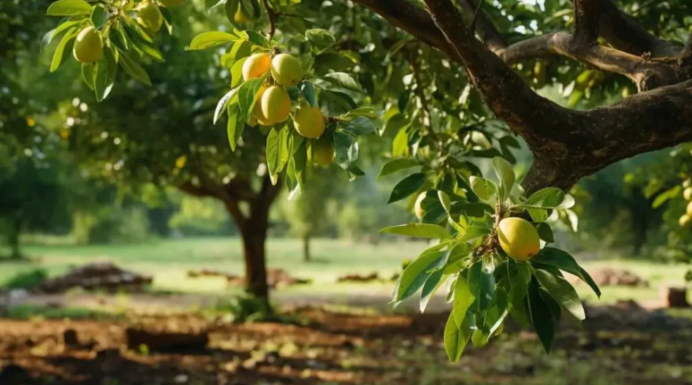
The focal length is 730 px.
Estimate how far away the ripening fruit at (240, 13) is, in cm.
182.4
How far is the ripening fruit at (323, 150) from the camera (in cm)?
147.8
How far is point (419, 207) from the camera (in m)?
1.78
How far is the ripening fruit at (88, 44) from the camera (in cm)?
160.9
